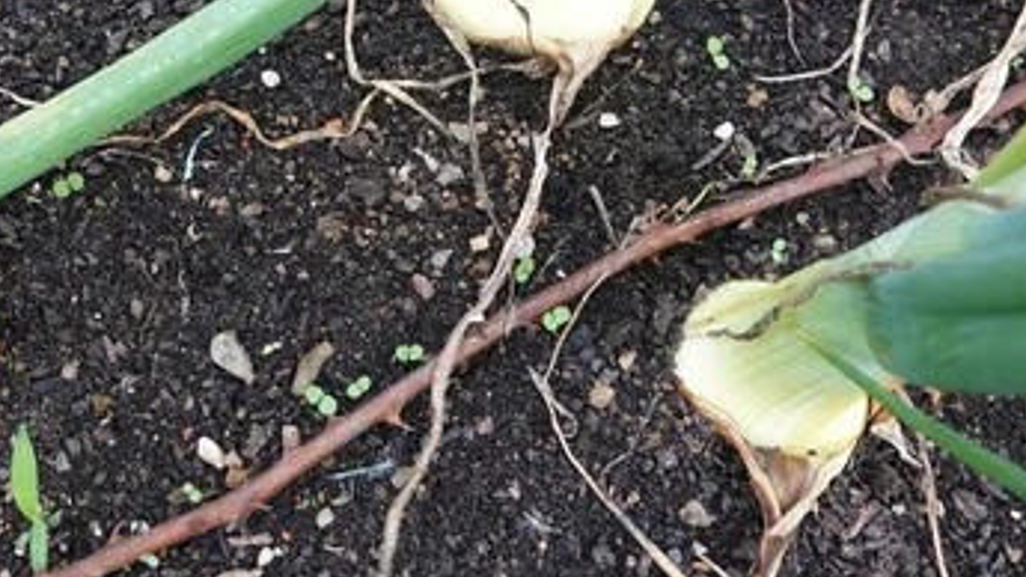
real length of the small green sprout at (31, 498) (centimeters): 4.2
grip width for the small green sprout at (31, 498) (centimeters): 0.8
the small green sprout at (31, 498) depth value (centimeters): 61.7
